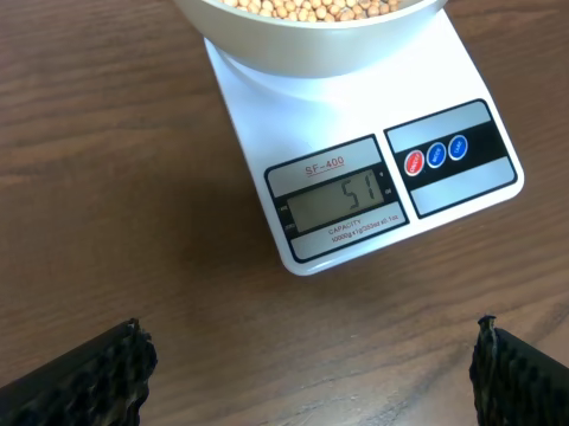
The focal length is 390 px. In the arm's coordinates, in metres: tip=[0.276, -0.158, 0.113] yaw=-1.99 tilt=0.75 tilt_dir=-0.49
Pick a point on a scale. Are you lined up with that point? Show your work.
Scale: at (377, 147)
Going straight down, the gripper lands at: (299, 339)
Gap right in the picture ≈ 0.042 m
Gap up in the picture ≈ 0.106 m
Picture right, in the arm's axes = (cos(yaw), sin(yaw)) = (cos(-1.99), sin(-1.99)) = (-0.407, -0.913)
Picture up, in the arm's axes = (-sin(yaw), cos(yaw)) = (0.913, -0.407)
Move = gap right × picture right + gap up × picture up = 0.042 × (-0.407, -0.913) + 0.106 × (0.913, -0.407) = (0.080, -0.081) m
New position = tip + move = (0.276, -0.158) + (0.080, -0.081) = (0.356, -0.239) m
Length of the move = √(0.080² + (-0.081)²) = 0.114 m
Lined up (within 0.02 m)? 0.114 ≥ 0.02, so no
